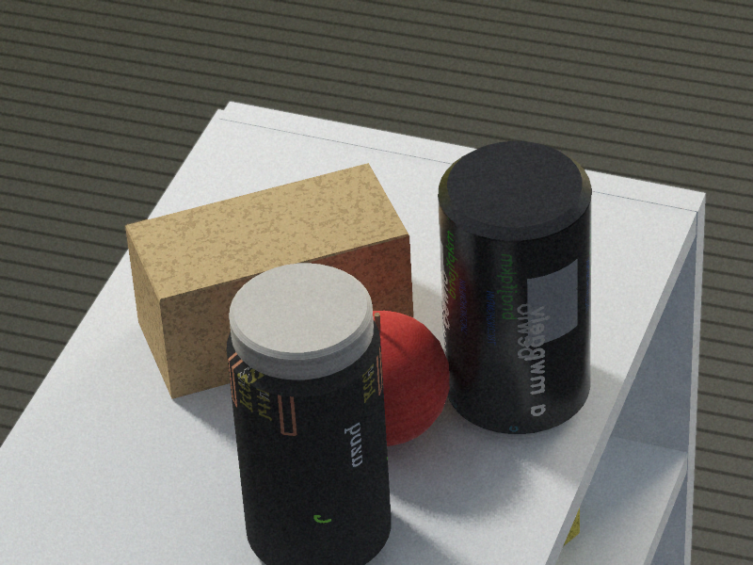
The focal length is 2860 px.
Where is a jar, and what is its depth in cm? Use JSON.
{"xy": [310, 417], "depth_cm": 115.4}
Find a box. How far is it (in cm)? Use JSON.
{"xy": [249, 242], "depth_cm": 129.8}
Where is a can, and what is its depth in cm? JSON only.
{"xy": [516, 285], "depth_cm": 122.1}
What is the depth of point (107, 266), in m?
3.09
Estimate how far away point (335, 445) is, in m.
1.17
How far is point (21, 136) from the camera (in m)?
3.27
